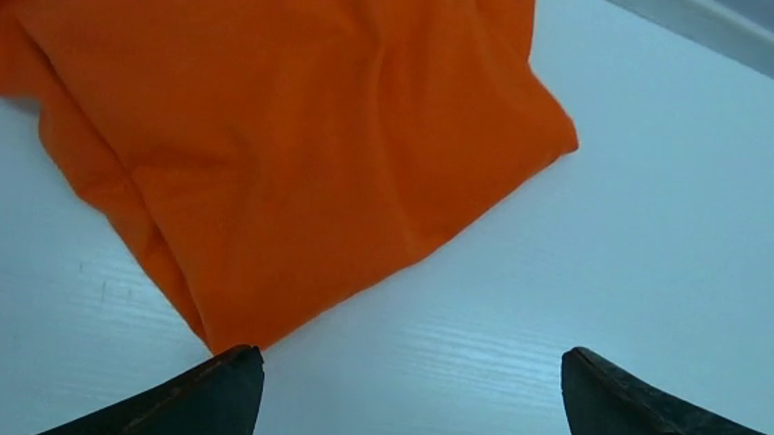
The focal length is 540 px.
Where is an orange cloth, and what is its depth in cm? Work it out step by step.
Location: (284, 128)
Edges: (53, 156), (558, 156)
Apparent span = 558 - 53 = 505 px
Physical span ≈ 24.7 cm
Distance = focal length × physical span / apparent span = 540 × 24.7 / 505 = 26.4 cm
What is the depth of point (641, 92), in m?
0.35
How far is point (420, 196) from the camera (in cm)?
27.2
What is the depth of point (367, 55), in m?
0.27
